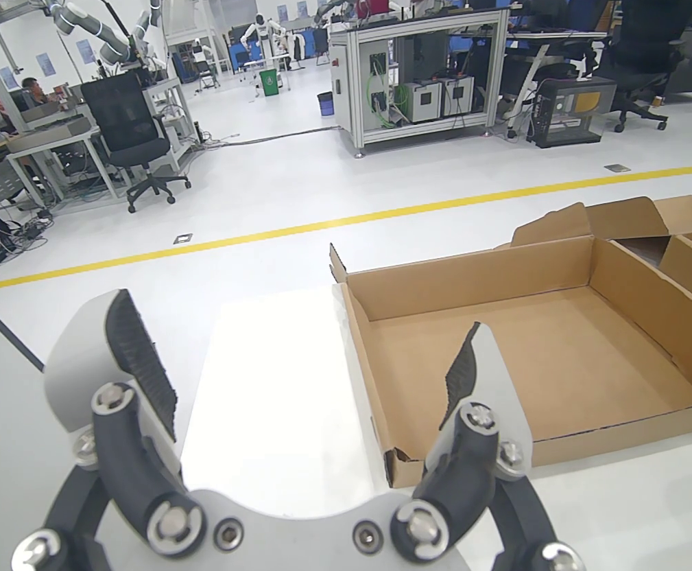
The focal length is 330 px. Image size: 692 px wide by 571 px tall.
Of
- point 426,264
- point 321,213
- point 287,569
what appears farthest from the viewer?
point 321,213

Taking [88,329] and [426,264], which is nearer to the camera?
[88,329]

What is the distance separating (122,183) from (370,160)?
99.83 inches

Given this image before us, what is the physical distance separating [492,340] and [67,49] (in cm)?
529.8

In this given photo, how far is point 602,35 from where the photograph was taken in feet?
8.93

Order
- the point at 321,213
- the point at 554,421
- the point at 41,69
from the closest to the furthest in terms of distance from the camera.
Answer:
the point at 554,421
the point at 321,213
the point at 41,69

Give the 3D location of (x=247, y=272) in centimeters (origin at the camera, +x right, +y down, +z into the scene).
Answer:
(-53.7, -7.2, 176.5)

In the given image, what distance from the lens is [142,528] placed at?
53 mm

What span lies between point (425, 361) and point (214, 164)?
3.64 metres

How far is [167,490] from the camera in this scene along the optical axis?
6.0cm

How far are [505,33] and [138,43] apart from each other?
353.7 centimetres

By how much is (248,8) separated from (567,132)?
6.07 m

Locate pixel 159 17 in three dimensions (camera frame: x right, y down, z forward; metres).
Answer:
(-2.215, -3.248, 3.681)

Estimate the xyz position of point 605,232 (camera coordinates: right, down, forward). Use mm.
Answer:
(380, -77, 524)

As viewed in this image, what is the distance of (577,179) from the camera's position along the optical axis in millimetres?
2309

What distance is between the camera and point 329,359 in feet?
1.28

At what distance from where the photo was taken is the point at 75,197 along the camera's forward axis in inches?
122.54

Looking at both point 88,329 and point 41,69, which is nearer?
point 88,329

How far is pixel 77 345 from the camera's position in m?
0.08

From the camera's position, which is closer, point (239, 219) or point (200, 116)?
point (239, 219)

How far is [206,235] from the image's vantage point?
2.18m

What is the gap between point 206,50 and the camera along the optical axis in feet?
19.74

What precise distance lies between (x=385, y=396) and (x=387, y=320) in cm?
11.5
